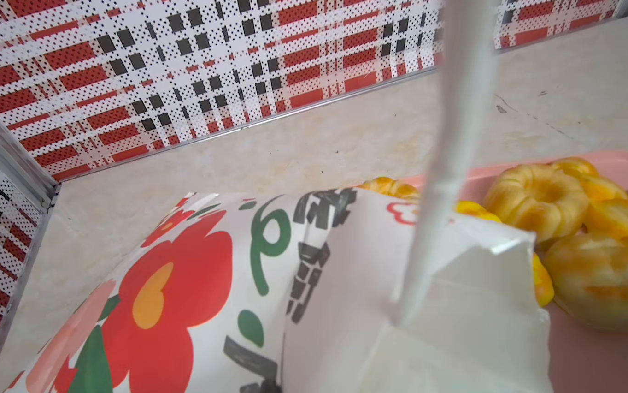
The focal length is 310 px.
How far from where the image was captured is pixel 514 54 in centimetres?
63.9

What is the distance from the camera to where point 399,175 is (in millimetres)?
448

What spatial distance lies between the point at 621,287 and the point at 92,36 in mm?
674

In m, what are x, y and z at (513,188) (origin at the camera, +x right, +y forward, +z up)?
(0.207, 0.351, 0.006)

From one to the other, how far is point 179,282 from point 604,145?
552 millimetres

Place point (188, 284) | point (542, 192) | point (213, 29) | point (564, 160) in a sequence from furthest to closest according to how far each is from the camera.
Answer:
1. point (213, 29)
2. point (564, 160)
3. point (542, 192)
4. point (188, 284)

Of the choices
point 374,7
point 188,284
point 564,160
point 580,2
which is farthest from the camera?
point 580,2

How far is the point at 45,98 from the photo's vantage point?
0.465 m

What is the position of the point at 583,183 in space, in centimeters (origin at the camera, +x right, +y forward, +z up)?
(28.7, 36.8, 1.1)

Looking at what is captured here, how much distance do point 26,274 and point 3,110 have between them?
246mm

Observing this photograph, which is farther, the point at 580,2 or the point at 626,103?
the point at 580,2

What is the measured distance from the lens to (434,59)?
0.695m

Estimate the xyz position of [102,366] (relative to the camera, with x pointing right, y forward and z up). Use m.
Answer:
(-0.083, 0.109, -0.062)

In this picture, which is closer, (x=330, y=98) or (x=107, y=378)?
(x=107, y=378)

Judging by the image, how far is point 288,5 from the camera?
1.729 ft

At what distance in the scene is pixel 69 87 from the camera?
47.1 cm

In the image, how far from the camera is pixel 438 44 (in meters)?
0.676

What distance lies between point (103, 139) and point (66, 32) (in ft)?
0.554

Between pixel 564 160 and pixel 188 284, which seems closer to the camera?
pixel 188 284

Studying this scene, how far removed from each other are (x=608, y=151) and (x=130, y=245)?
2.050 ft

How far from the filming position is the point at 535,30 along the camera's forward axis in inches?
27.67

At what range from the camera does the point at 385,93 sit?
595 mm
